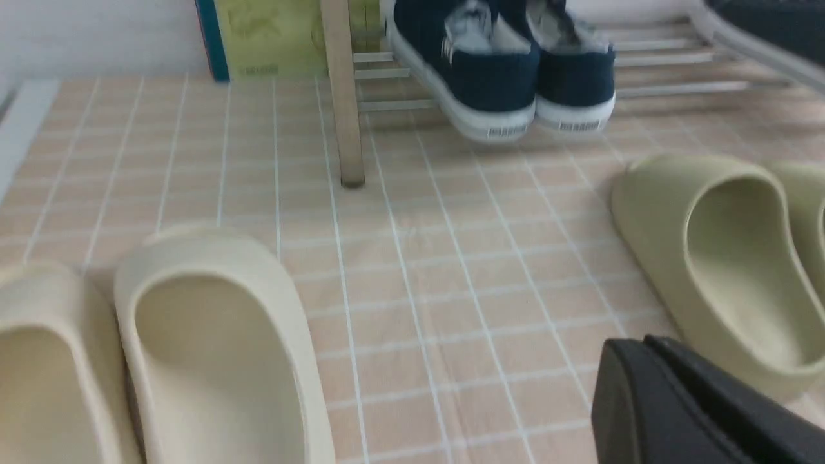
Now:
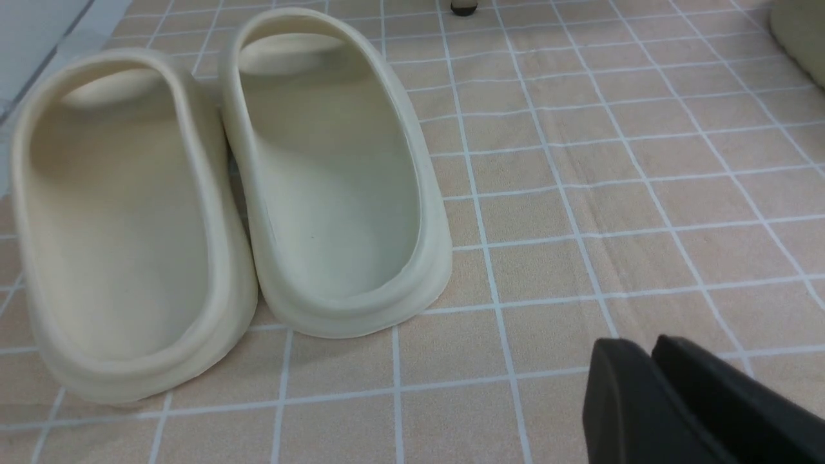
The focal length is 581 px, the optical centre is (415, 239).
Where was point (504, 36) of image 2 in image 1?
[389, 214]
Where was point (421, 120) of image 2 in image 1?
[313, 314]
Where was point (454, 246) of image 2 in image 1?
[337, 459]
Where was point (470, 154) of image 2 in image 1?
[356, 353]
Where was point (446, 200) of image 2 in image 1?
[330, 409]
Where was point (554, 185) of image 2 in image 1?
[428, 386]
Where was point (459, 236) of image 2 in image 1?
[342, 447]
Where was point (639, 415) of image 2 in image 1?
on the gripper
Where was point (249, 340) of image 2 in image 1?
out of view
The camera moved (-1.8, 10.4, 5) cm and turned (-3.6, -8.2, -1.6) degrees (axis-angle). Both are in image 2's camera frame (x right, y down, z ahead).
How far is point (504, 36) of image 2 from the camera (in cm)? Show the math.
Same point in image 1: (389, 214)
Lens distortion: small
With the camera's turn undone = (389, 214) rotated by (3.6, 8.2, 1.6) degrees = (474, 177)
Parallax in y = 177 - 36 = 141 px
Pixels from centre = 177 - 239 = -62 px
Depth = (focal length * move down - pixels from centre * move ahead) / parallax = (581 * 10.4 - (-62) * 5) / 141 = (6042.4 - (-310)) / 141 = 6352.4 / 141 = 45.1 cm
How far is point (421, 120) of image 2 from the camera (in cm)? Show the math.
Same point in image 1: (313, 314)
Lens distortion: small
With the camera's turn undone = (313, 314) rotated by (3.6, 8.2, 1.6) degrees = (396, 275)
Parallax in y = 275 - 120 = 155 px
Pixels from centre = 275 - 239 = 36 px
Depth = (focal length * move down - pixels from centre * move ahead) / parallax = (581 * 10.4 - 36 * 5) / 155 = (6042.4 - 180) / 155 = 5862.4 / 155 = 37.8 cm
